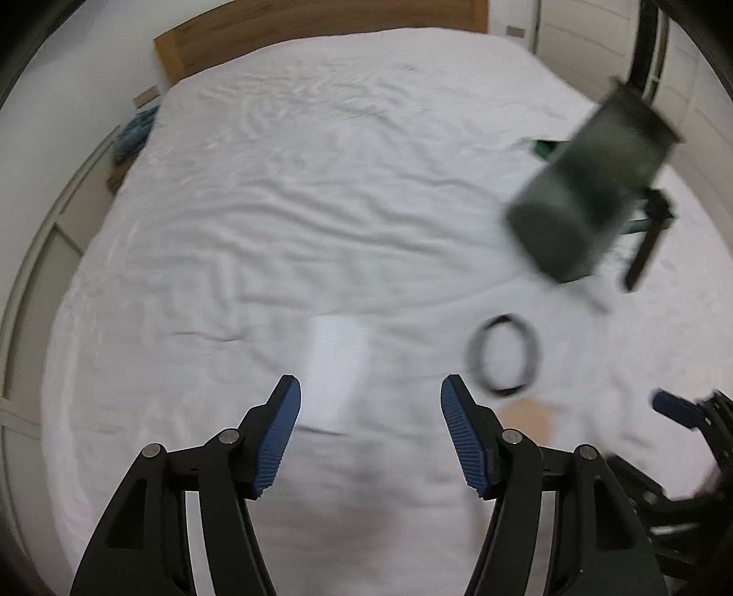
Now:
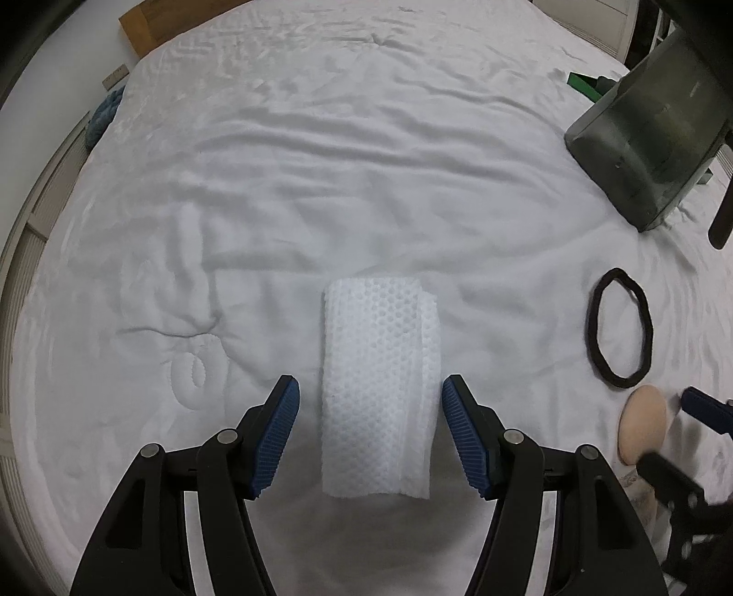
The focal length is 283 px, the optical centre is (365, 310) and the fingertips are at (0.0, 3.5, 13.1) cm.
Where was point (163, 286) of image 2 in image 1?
[208, 307]
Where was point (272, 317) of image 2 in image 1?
[278, 333]
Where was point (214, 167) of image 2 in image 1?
[243, 229]
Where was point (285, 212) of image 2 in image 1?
[289, 270]
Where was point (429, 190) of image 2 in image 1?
[378, 262]
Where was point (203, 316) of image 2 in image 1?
[237, 329]
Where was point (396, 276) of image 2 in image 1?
[349, 315]
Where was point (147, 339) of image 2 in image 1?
[196, 339]
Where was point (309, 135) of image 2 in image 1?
[310, 212]
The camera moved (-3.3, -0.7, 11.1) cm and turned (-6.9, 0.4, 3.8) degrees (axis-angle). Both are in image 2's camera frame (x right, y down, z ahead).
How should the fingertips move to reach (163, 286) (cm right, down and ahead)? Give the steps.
In image 1: (208, 307)
Lens distortion: too large to triangulate
Depth by eye ≈ 15.6 cm
Right of the camera ≈ -13.7 cm
Down from the camera ≈ -1.6 cm
From the fingertips = (right, down, depth) − fingertips = (-13.7, -1.6, 15.6) − (0.0, 3.5, 13.1) = (-13.7, -5.1, 2.5) cm
Between the fingers? no
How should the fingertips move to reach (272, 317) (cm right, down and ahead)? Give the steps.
In image 1: (278, 333)
Lens distortion: too large to triangulate
Depth by eye ≈ 14.3 cm
Right of the camera ≈ -4.9 cm
Down from the camera ≈ 0.4 cm
From the fingertips = (right, down, depth) − fingertips = (-4.9, 0.4, 14.3) − (0.0, 3.5, 13.1) = (-4.9, -3.1, 1.2) cm
Between the fingers? no
